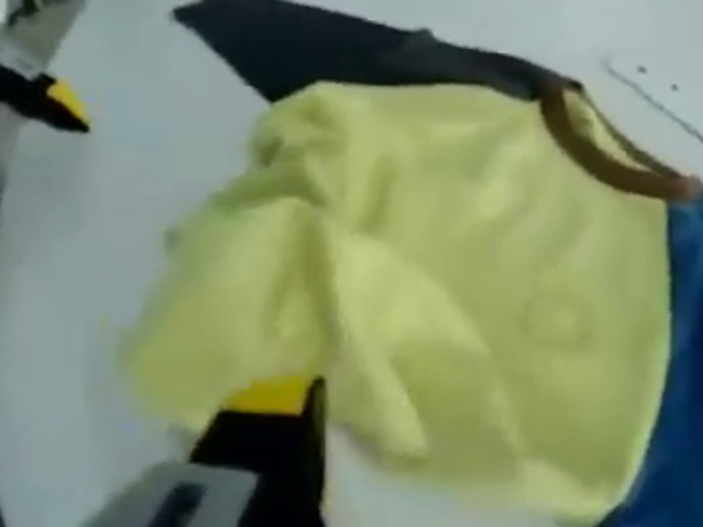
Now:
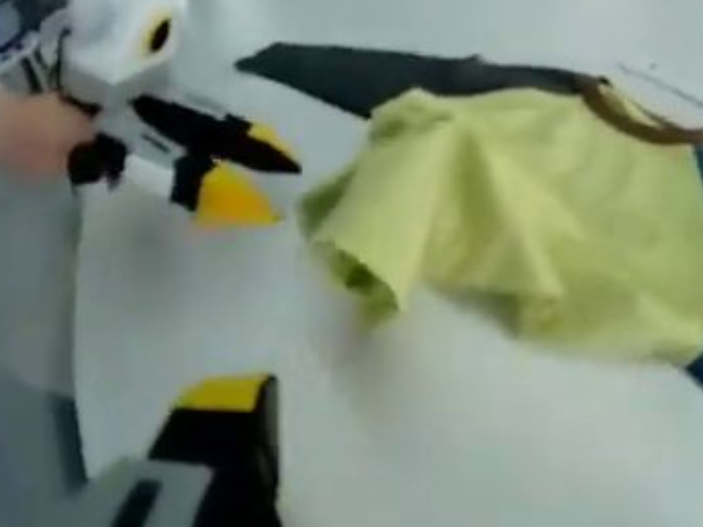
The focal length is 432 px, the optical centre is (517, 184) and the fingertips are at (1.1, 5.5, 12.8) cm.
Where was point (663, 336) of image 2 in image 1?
[553, 502]
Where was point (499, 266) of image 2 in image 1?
[350, 387]
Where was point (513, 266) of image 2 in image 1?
[365, 393]
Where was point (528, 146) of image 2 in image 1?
[451, 177]
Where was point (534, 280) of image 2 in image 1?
[388, 421]
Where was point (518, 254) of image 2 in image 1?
[369, 385]
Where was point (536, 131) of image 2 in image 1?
[471, 151]
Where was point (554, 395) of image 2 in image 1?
out of view
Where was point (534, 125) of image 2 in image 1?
[472, 140]
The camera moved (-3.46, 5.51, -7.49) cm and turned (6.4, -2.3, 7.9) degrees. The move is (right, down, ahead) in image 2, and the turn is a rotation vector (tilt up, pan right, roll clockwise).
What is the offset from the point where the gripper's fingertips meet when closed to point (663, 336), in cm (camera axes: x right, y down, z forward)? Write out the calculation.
In image 1: (553, 502)
Lens distortion: too large to triangulate
Depth by eye: about 18.9 cm
Right of the camera: about 6.9 cm
Down from the camera: about 7.2 cm
From the fingertips = (right, down, depth) - fingertips = (6.9, 7.2, 18.9) - (1.1, 5.5, 12.8) = (5.8, 1.7, 6.1) cm
Between the fingers? no
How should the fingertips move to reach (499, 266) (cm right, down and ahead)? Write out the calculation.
In image 1: (350, 387)
Lens distortion: too large to triangulate
Depth by eye: about 19.7 cm
Right of the camera = (x - centre x) * depth / focal length = (499 - 517) * 19.7 / 432 = -0.8 cm
Down from the camera = (y - centre y) * depth / focal length = (266 - 184) * 19.7 / 432 = 3.7 cm
From the fingertips = (right, down, depth) - fingertips = (-0.8, 3.7, 19.7) - (1.1, 5.5, 12.8) = (-1.9, -1.8, 6.9) cm
Between the fingers? no
